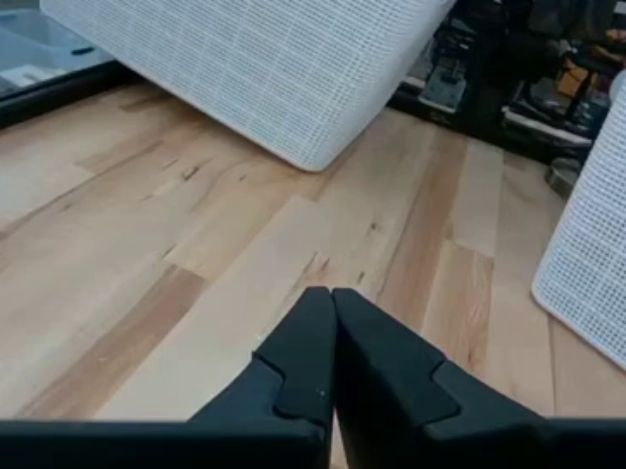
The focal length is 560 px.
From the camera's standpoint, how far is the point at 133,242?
1.226 feet

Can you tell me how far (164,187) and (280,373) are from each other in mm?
395

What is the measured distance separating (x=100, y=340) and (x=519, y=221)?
42.4 centimetres

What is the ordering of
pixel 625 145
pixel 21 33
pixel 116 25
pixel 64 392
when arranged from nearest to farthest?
1. pixel 64 392
2. pixel 625 145
3. pixel 116 25
4. pixel 21 33

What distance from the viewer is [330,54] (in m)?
0.445

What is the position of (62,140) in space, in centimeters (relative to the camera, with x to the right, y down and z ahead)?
(-21.4, -8.0, 46.2)

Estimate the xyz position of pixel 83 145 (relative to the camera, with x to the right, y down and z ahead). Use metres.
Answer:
(-0.196, -0.076, 0.463)

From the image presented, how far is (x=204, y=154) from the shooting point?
1.673ft

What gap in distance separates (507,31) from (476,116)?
0.111 m

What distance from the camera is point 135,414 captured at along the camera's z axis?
0.871 ft

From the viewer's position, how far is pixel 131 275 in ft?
1.137

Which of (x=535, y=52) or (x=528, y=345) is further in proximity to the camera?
(x=535, y=52)

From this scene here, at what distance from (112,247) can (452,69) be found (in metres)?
0.541

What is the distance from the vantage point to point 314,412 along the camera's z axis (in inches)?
2.42

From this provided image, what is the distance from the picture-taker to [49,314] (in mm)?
301

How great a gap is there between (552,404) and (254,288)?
0.198 metres

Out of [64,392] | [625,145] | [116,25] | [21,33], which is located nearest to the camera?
[64,392]

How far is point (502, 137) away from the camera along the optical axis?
29.31 inches

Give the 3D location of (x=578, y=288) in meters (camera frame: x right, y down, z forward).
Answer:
(0.192, 0.039, 0.418)

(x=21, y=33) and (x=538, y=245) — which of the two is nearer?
(x=538, y=245)

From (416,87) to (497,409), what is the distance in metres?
0.755

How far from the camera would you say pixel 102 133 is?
490 mm

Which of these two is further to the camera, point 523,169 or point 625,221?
point 523,169
